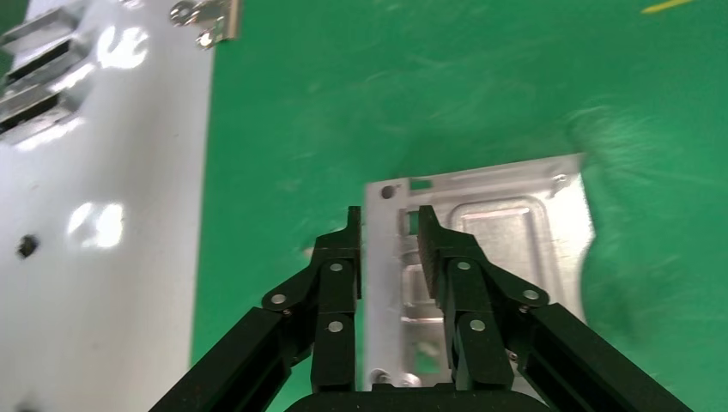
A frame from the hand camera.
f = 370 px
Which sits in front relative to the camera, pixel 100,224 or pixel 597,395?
pixel 597,395
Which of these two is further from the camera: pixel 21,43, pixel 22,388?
pixel 21,43
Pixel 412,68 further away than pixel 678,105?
yes
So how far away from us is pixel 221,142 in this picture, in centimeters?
26.6
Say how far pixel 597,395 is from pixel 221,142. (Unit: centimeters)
25.7
